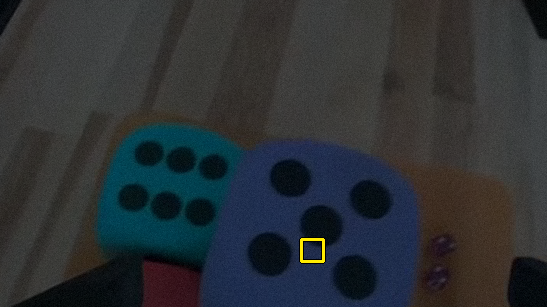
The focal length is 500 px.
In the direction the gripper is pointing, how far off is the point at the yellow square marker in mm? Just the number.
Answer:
74
